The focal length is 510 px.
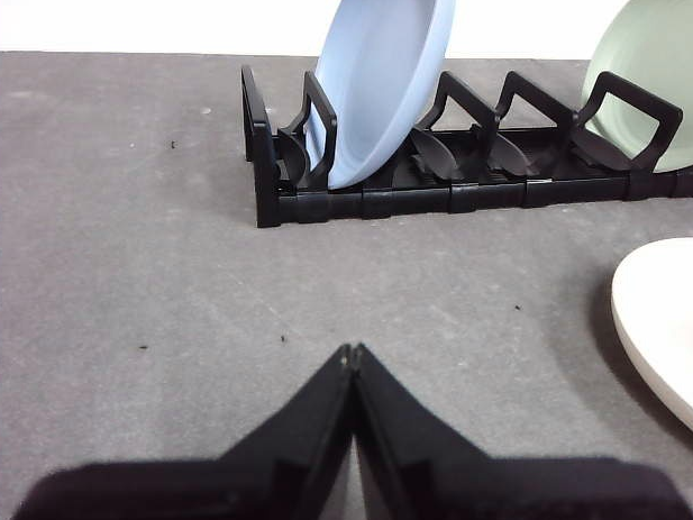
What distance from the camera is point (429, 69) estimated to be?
11.70 inches

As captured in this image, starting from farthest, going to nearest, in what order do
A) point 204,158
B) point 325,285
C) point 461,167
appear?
1. point 204,158
2. point 461,167
3. point 325,285

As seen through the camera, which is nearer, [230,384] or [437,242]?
[230,384]

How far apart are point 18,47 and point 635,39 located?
0.704m

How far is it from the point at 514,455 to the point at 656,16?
17.94 inches

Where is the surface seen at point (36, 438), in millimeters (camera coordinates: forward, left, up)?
(229, 137, -79)

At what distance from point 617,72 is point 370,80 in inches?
10.58

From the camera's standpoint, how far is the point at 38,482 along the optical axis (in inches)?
8.33

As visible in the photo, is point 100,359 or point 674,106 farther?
point 674,106

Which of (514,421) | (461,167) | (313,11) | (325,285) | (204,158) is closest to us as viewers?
(514,421)

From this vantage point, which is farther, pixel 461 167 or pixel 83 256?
pixel 461 167

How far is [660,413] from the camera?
263mm

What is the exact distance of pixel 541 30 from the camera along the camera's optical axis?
2.515 feet

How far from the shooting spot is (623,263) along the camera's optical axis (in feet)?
1.046

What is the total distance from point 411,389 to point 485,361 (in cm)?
4.9

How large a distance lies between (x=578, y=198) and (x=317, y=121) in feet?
0.749

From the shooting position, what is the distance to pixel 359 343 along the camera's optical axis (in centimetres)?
28.7

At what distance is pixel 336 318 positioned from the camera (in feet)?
0.988

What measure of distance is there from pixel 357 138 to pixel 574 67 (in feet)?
1.707

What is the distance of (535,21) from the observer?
756 mm

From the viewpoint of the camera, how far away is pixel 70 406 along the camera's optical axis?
24.3 centimetres

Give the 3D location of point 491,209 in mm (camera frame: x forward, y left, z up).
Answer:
(413, -118, 41)

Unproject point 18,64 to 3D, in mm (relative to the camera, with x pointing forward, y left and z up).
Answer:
(595, 380, 227)
